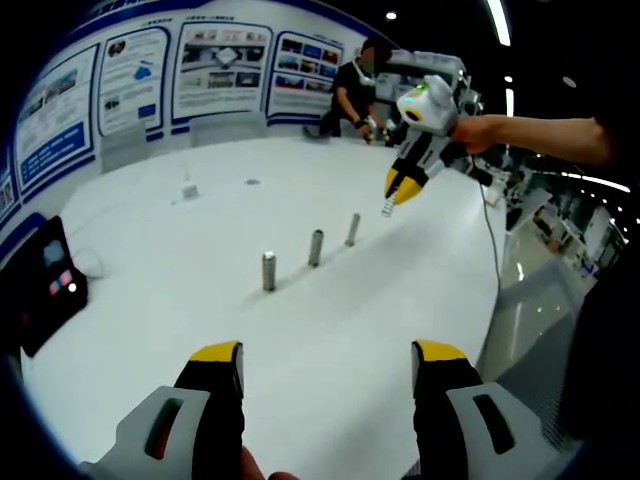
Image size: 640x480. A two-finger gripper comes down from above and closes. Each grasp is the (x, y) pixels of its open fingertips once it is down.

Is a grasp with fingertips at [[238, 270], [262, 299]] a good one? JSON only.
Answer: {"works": false, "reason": "misses"}

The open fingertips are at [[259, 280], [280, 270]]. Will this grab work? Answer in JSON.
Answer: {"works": true}

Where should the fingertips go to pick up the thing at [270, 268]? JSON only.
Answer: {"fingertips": [[256, 272], [282, 277]]}

